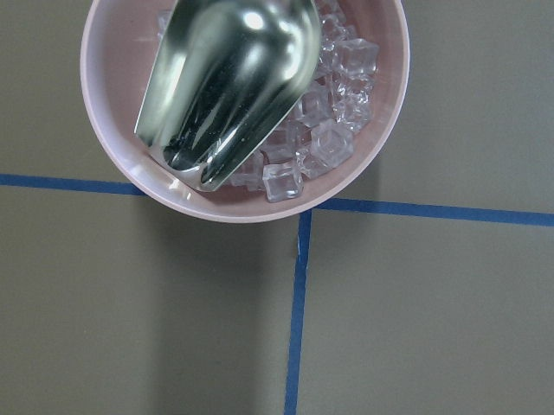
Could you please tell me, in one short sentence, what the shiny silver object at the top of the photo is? It looks like a metal scoop.
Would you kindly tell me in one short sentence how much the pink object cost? I'm sorry, but I can't tell its price from the photo.
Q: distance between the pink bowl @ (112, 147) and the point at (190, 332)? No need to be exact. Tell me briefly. It's about 17 centimetres.
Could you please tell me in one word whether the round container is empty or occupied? Occupied
